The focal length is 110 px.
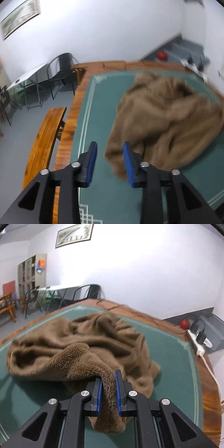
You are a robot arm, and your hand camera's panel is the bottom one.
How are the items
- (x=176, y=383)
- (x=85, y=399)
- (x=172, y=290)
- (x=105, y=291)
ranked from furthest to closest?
(x=105, y=291) → (x=172, y=290) → (x=176, y=383) → (x=85, y=399)

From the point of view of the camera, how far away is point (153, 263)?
1.491 m

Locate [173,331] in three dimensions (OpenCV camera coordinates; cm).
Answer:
(35.7, -3.3, 54.0)

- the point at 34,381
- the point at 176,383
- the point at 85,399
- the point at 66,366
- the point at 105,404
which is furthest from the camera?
the point at 176,383

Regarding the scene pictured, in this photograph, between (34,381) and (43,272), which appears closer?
(34,381)

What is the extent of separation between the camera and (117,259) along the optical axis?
1.675 m

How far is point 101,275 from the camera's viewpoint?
194.6 cm

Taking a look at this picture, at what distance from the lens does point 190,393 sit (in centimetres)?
20.9

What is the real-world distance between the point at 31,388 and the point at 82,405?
200 mm

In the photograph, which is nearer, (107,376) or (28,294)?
(107,376)

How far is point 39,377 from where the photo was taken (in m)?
0.122

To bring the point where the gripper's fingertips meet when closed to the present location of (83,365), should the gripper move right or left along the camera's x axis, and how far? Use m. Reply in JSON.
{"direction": "left", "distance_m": 0.027}

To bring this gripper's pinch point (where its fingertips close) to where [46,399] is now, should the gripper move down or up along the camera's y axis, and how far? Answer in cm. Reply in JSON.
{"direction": "down", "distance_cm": 7.8}

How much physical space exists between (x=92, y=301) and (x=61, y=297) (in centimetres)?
174.5

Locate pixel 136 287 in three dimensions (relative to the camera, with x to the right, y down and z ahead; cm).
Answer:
(46.2, -91.8, 183.0)

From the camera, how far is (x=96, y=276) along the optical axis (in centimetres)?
198.1

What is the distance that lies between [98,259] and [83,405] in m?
2.404

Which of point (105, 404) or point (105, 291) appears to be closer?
point (105, 404)

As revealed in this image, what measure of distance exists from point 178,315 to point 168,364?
189.1cm

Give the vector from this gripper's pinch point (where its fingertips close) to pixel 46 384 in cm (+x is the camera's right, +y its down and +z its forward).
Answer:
(-14.4, 5.8, 5.8)

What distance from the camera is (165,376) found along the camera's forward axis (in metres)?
0.259

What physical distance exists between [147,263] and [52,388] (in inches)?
83.94

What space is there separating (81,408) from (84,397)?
12 millimetres

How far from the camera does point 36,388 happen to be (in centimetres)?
16.8

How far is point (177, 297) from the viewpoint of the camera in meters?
1.611

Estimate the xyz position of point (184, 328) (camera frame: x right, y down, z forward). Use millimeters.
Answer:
(1333, -174, 1623)

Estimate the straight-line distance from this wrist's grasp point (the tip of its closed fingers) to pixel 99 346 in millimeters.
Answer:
91
